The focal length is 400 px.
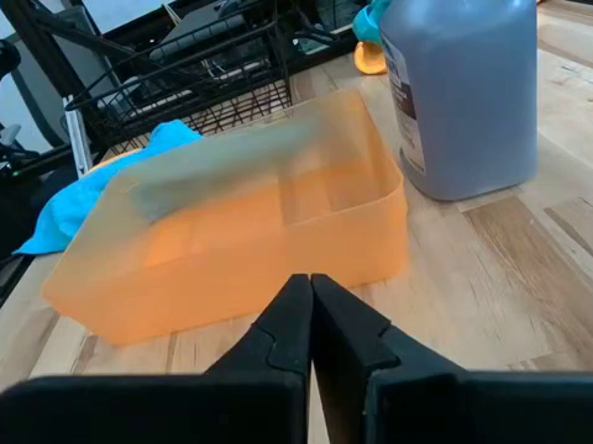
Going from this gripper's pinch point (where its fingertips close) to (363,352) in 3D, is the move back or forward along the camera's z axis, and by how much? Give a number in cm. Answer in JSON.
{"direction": "back", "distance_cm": 4.5}

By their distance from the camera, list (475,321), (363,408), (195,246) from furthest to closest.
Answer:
1. (195,246)
2. (475,321)
3. (363,408)

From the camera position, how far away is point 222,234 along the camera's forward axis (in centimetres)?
36.9

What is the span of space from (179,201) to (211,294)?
17.9 centimetres

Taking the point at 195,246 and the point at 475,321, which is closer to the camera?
the point at 475,321

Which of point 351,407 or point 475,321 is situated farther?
point 475,321

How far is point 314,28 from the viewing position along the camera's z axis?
742 mm

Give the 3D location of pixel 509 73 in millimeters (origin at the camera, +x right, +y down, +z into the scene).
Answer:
(128, -90, 248)

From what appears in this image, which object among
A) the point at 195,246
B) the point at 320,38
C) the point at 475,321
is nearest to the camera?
the point at 475,321

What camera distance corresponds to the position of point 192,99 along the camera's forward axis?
72.8 centimetres

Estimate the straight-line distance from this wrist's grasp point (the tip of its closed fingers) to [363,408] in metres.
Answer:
0.049

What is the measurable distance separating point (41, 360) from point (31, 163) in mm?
601

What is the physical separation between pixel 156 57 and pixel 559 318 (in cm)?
72.8

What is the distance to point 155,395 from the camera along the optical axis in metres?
0.034

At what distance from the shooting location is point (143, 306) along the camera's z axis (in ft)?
0.879

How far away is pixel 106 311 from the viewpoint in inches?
10.54

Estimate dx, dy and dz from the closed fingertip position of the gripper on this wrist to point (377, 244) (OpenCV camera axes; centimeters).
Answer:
(4.3, -0.5, 13.4)

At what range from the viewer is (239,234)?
1.182 feet

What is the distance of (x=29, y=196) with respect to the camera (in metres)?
0.775

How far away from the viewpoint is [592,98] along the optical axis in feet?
1.145

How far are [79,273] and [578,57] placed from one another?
0.500 meters

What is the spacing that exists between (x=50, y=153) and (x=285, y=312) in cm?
86.0

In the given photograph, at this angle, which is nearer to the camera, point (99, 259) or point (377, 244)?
point (377, 244)

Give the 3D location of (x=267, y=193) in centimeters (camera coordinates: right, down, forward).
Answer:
(-2.9, -2.9, 40.0)

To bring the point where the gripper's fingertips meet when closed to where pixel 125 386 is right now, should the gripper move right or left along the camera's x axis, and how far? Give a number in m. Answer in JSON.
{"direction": "left", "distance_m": 0.020}

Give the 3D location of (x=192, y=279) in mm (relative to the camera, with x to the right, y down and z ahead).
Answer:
(-67, 37, 253)

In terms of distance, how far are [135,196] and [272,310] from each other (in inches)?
14.04
